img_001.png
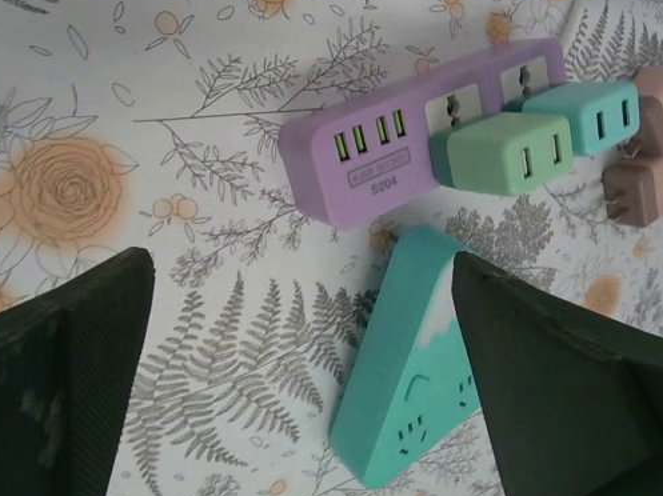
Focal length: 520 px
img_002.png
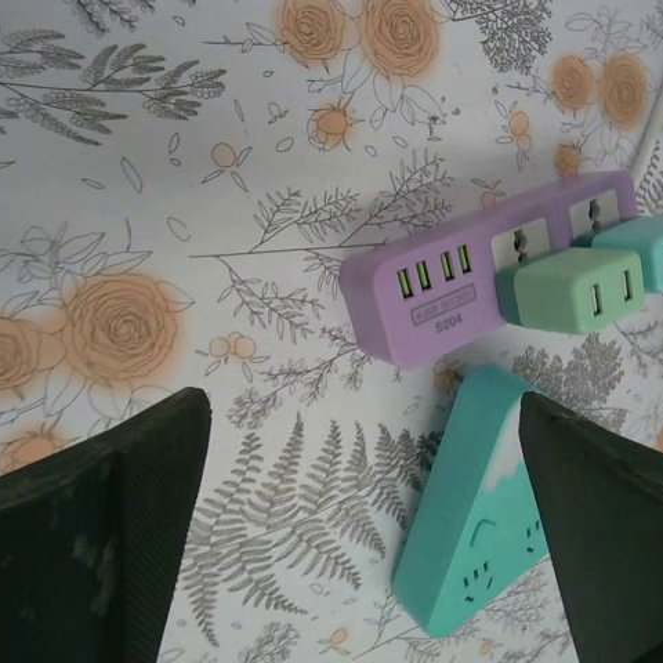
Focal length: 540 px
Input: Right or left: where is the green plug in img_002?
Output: right
